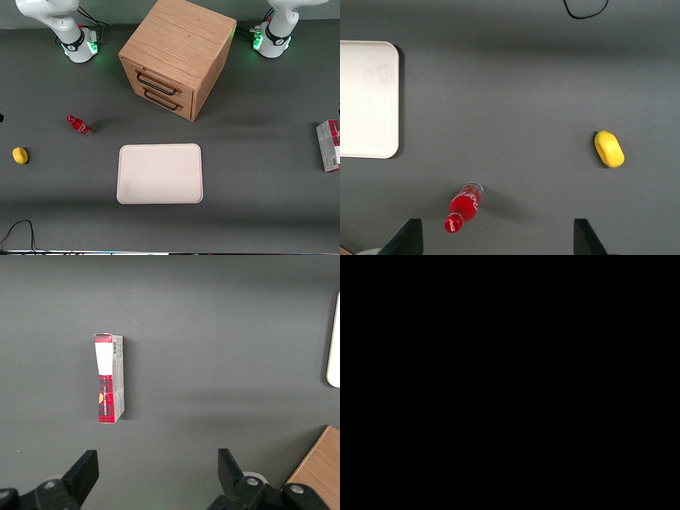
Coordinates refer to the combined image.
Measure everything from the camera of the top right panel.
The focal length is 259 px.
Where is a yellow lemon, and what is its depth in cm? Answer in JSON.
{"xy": [610, 149], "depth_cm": 54.0}
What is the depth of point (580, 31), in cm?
57.6
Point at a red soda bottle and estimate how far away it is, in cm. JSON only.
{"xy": [462, 207], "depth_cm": 47.4}
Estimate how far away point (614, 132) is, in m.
0.591
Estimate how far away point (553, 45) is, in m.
0.580
